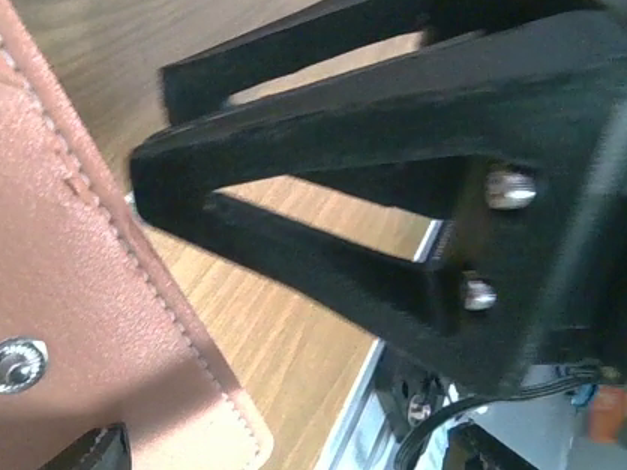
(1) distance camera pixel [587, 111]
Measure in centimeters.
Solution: 7.6cm
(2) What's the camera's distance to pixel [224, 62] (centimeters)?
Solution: 12.7cm
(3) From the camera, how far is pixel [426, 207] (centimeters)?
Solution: 15.2cm
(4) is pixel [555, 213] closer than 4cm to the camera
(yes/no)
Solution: no
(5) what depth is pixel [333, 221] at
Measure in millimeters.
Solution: 243mm
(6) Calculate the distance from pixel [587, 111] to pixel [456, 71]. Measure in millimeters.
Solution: 18mm
